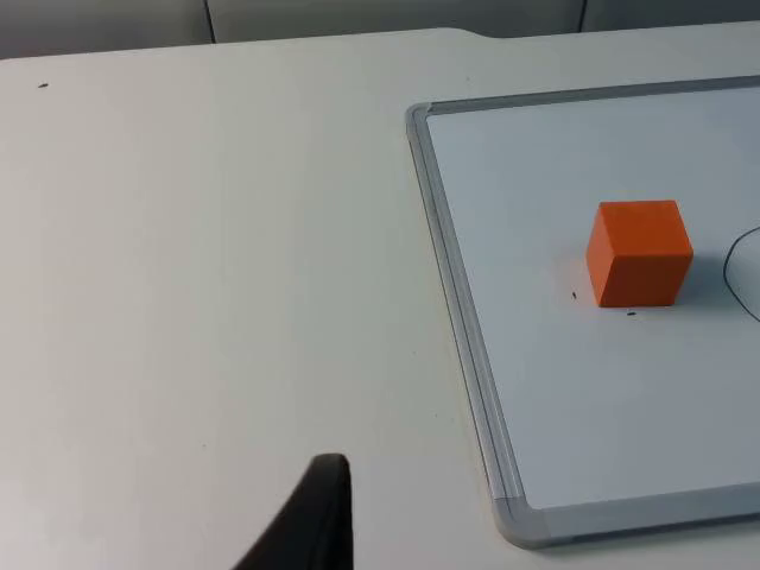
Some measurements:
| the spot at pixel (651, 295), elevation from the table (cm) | 2.1 |
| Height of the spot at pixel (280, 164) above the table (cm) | 0.0 |
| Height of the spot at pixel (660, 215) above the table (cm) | 6.2 |
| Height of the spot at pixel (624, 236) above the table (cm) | 6.1 |
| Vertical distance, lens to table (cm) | 37.6 |
